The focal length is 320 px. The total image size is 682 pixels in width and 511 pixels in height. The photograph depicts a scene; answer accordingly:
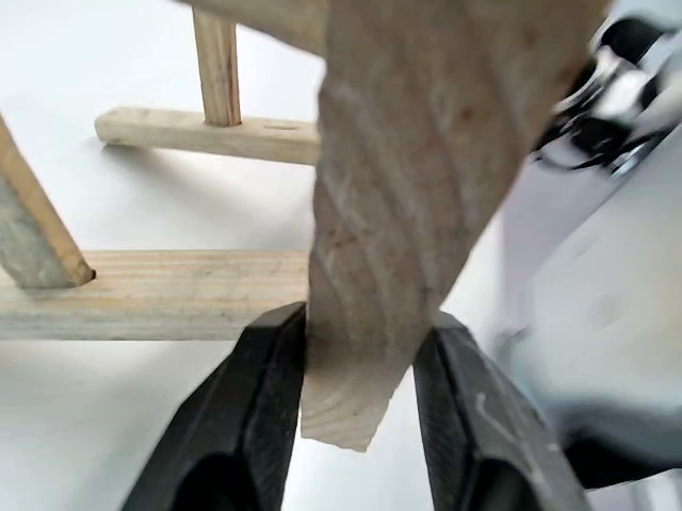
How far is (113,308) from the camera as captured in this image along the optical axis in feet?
0.346

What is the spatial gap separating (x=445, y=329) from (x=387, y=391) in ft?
0.093

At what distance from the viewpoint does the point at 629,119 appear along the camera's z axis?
0.983ft

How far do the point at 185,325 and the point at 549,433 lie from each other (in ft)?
0.341

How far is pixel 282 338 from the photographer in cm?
6.9

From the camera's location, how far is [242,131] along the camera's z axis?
0.223 metres

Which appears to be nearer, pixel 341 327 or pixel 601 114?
pixel 341 327

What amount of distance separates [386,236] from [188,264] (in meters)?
0.090

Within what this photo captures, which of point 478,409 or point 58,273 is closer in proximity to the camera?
point 478,409

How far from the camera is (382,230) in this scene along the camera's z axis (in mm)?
61

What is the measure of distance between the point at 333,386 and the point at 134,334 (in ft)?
0.235

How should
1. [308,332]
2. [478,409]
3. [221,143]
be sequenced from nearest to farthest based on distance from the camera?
[478,409] < [308,332] < [221,143]

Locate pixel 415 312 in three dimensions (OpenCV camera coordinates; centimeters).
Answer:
(1.4, 0.7, 6.9)

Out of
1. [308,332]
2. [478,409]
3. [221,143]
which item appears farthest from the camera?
[221,143]

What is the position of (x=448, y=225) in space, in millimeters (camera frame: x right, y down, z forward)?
(18, -10, 59)

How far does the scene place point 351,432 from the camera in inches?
4.17

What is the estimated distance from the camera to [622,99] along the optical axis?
0.301 m

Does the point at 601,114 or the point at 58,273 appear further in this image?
the point at 601,114

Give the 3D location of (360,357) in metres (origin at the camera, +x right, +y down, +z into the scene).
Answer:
(0.002, 0.019, 0.080)

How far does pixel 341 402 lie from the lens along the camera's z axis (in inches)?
3.74

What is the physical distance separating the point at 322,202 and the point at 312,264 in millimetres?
13

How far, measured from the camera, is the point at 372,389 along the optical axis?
0.288 ft
